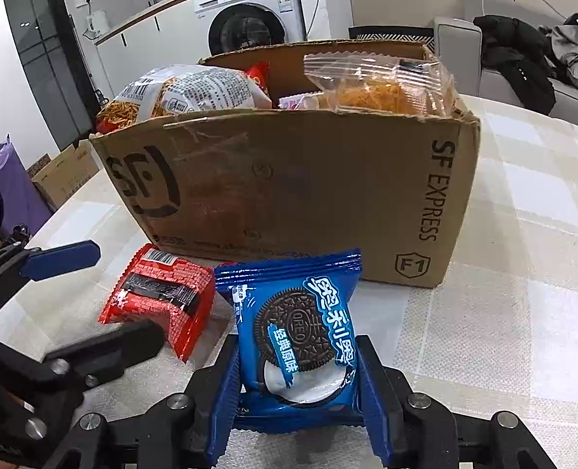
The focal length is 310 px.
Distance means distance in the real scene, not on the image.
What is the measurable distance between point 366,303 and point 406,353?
3.8 cm

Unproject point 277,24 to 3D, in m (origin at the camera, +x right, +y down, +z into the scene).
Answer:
(-0.079, -1.335, 1.593)

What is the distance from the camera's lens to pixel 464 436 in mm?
58

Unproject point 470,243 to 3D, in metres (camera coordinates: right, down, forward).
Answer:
(0.124, 0.003, 0.182)

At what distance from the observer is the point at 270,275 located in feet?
0.391

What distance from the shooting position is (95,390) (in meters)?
0.156

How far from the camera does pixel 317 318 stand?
108 millimetres

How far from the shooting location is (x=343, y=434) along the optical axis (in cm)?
11.7

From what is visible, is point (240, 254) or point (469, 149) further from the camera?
point (240, 254)

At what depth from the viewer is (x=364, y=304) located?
6.54 inches

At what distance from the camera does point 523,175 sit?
0.765 feet

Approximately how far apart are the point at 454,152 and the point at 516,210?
15.5cm

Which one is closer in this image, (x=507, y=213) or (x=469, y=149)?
(x=469, y=149)

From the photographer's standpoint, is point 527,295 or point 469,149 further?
point 527,295

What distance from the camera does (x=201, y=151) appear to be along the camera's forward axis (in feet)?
0.466

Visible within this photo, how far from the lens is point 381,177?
0.402 ft

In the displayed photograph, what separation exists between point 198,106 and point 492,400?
219 millimetres

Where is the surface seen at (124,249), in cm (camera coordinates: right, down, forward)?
(-14.4, 1.0, 24.1)

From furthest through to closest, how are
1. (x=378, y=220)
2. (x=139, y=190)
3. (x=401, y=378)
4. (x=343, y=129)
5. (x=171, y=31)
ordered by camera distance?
(x=171, y=31), (x=139, y=190), (x=378, y=220), (x=343, y=129), (x=401, y=378)

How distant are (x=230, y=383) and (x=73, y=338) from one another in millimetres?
172

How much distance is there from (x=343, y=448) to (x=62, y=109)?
3.225 m

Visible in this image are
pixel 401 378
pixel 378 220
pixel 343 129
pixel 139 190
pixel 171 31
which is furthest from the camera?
pixel 171 31

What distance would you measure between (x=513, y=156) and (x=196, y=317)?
33.9 cm
